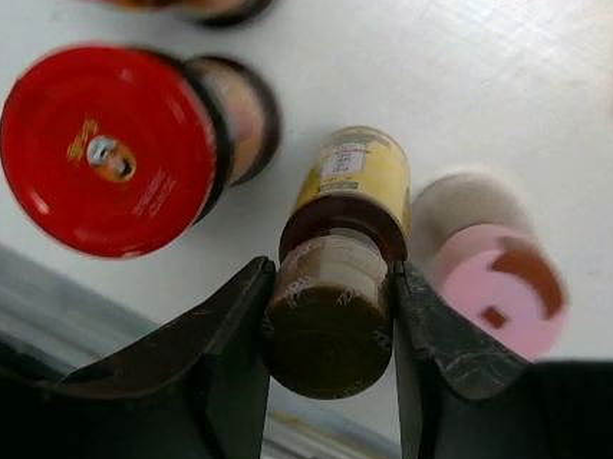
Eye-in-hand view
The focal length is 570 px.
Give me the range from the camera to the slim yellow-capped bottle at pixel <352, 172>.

17.4 cm.

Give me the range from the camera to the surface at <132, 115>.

16.9 cm.

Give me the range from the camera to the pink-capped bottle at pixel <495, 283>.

19.5 cm.

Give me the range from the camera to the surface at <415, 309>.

10.6 cm.

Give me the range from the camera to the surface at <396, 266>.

13.7 cm.

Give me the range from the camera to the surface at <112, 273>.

33.4 cm.

